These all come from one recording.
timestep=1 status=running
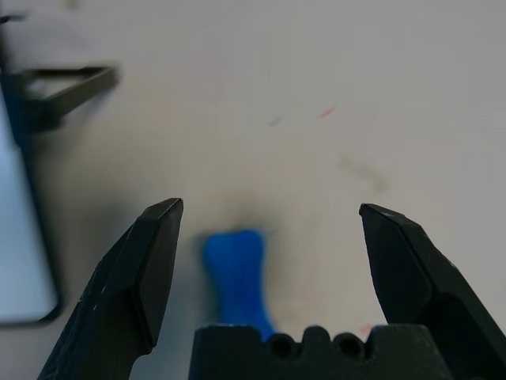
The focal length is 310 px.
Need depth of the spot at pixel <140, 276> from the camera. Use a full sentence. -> Looking through the camera, the spot at pixel <140, 276> is about 7.8 cm away.
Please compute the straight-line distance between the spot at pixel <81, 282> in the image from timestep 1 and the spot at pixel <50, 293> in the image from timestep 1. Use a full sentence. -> A string stretched from the spot at pixel <81, 282> in the image from timestep 1 to the spot at pixel <50, 293> in the image from timestep 1 would measure 1.5 cm.
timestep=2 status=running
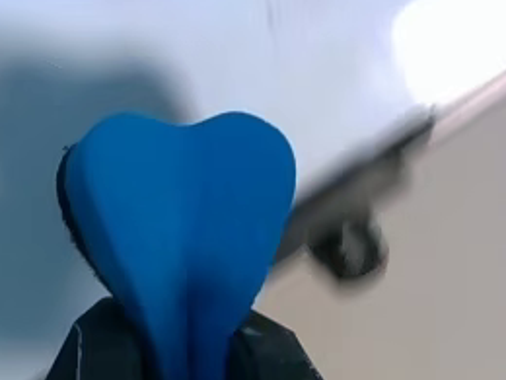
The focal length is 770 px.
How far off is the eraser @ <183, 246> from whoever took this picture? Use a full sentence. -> Judging by eye, the eraser @ <183, 246> is 10.8 cm from the camera.
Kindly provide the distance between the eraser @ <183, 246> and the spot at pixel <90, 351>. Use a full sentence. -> Between the eraser @ <183, 246> and the spot at pixel <90, 351>, the distance is 2.0 cm.
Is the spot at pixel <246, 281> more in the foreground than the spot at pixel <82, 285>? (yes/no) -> Yes
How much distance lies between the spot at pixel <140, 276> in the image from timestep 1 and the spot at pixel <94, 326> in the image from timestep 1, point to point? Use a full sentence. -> The distance of the spot at pixel <140, 276> in the image from timestep 1 from the spot at pixel <94, 326> in the image from timestep 1 is about 1.6 cm.
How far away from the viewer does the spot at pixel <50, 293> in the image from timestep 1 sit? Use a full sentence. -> In camera coordinates, the spot at pixel <50, 293> in the image from timestep 1 has a depth of 16.5 cm.
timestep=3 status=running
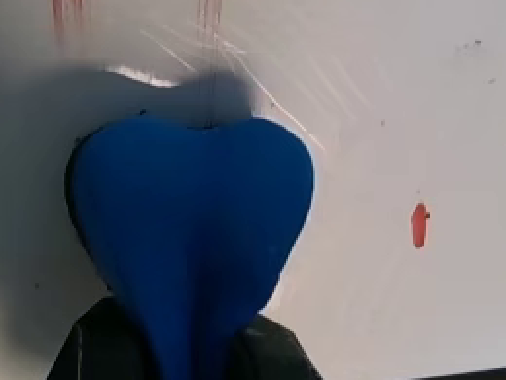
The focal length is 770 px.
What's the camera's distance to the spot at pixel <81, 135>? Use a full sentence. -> The spot at pixel <81, 135> is at a depth of 12.2 cm.
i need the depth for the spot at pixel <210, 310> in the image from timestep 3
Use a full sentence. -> Measured from the camera, the spot at pixel <210, 310> in the image from timestep 3 is 11.0 cm away.
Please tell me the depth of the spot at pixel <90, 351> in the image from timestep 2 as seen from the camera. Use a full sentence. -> From the lens, the spot at pixel <90, 351> in the image from timestep 2 is about 9.8 cm away.
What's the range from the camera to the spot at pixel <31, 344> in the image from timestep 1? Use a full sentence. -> Measured from the camera, the spot at pixel <31, 344> in the image from timestep 1 is 16.1 cm away.
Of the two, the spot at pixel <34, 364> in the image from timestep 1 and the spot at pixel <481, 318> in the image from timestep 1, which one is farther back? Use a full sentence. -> Measured from the camera, the farther of the spot at pixel <34, 364> in the image from timestep 1 and the spot at pixel <481, 318> in the image from timestep 1 is the spot at pixel <34, 364> in the image from timestep 1.
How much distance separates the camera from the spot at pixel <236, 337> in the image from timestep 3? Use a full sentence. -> The photo places the spot at pixel <236, 337> in the image from timestep 3 at a depth of 10.9 cm.
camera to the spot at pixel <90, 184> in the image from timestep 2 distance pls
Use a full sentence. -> Judging by eye, the spot at pixel <90, 184> in the image from timestep 2 is 10.7 cm from the camera.
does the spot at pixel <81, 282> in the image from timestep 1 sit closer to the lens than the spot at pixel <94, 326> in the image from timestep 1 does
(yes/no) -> No
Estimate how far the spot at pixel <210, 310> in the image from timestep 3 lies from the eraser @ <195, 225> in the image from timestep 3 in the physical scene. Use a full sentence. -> Measured point to point, the eraser @ <195, 225> in the image from timestep 3 and the spot at pixel <210, 310> in the image from timestep 3 are 1.3 cm apart.
